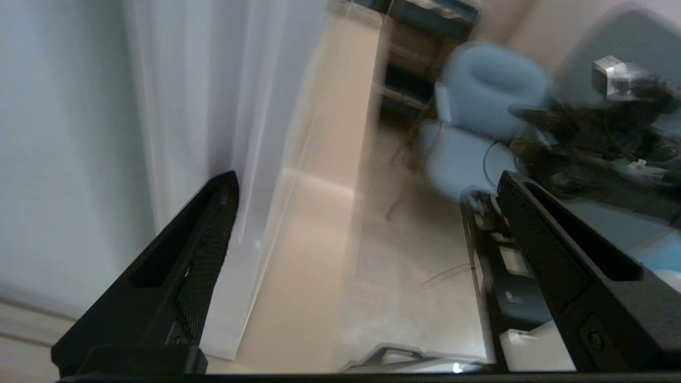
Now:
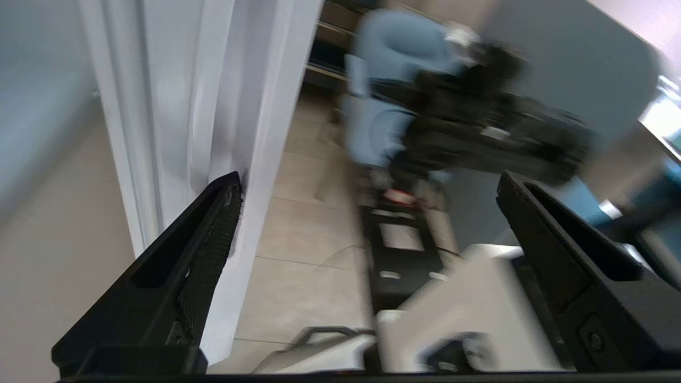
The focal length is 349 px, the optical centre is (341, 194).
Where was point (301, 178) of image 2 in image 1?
[373, 199]
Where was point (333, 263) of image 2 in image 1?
[401, 285]
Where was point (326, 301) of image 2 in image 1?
[394, 323]
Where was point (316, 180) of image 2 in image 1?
[386, 201]
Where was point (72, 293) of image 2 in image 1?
[276, 274]
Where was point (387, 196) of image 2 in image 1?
[503, 220]
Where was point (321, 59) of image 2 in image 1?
[401, 86]
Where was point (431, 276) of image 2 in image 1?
hidden
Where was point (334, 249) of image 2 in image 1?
[402, 272]
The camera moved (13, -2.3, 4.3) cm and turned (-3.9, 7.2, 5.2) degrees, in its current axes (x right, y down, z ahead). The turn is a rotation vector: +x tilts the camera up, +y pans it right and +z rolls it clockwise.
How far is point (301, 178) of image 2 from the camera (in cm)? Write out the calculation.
Same point in image 1: (373, 199)
Lens distortion: small
With the camera's turn undone = (373, 199) rotated by (3.9, -7.2, -5.2) degrees = (328, 174)
Disparity in x = 328 - 301 = 27 px
Pixels from centre = 328 - 341 = -13 px
Depth = (focal length * move right - pixels from centre * move ahead) / disparity = (349 * 13 - (-13) * 4.3) / 27 = (4537 - (-55.9)) / 27 = 4592.9 / 27 = 170.1 cm
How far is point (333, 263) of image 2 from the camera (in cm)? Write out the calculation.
Same point in image 1: (401, 285)
Lens distortion: small
With the camera's turn undone = (401, 285) rotated by (3.9, -7.2, -5.2) degrees = (363, 255)
Disparity in x = 363 - 333 = 30 px
Pixels from centre = 363 - 341 = 22 px
Depth = (focal length * move right - pixels from centre * move ahead) / disparity = (349 * 13 - 22 * 4.3) / 30 = (4537 - 94.6) / 30 = 4442.4 / 30 = 148.1 cm
